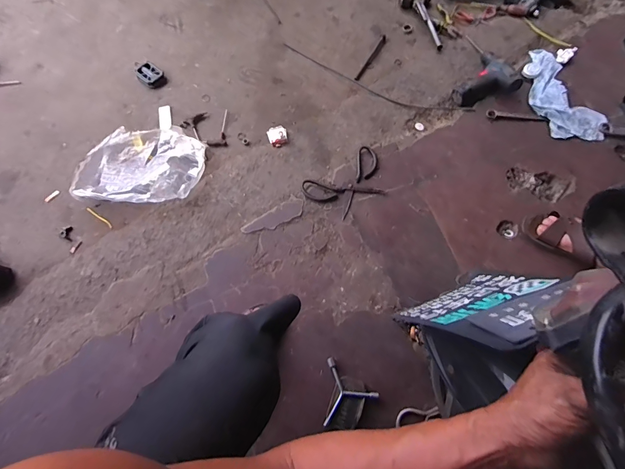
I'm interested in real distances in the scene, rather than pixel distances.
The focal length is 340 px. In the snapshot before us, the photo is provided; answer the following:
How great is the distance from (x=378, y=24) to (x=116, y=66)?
89.7 centimetres

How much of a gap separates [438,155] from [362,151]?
0.725 ft

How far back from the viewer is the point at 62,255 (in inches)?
35.15

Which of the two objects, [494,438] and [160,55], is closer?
[494,438]

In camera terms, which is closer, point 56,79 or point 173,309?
point 173,309

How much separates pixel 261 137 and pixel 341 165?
26.3cm

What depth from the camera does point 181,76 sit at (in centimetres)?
110.9

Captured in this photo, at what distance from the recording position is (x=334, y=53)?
1153 mm

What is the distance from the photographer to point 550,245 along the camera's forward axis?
82.6 centimetres

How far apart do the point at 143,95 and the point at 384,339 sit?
1.019 meters

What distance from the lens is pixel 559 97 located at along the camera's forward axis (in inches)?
39.18

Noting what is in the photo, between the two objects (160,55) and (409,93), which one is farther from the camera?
(160,55)

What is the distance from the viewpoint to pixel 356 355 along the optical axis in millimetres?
773

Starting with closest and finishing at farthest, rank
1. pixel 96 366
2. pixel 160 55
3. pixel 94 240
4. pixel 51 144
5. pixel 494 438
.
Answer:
pixel 494 438 < pixel 96 366 < pixel 94 240 < pixel 51 144 < pixel 160 55

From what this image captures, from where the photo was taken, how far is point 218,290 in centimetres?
81.3

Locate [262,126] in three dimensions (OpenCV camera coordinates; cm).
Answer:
(-15.1, -32.6, 103.0)

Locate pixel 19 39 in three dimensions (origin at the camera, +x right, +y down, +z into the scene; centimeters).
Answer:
(-102.6, -68.2, 119.7)

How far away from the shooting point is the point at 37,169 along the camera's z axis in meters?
0.978

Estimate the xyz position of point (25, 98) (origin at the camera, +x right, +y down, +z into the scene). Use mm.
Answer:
(-912, -433, 1087)

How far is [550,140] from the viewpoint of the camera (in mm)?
967

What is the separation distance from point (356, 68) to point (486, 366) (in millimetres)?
978

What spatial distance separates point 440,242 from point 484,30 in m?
0.792

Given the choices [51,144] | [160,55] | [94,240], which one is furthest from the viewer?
[160,55]
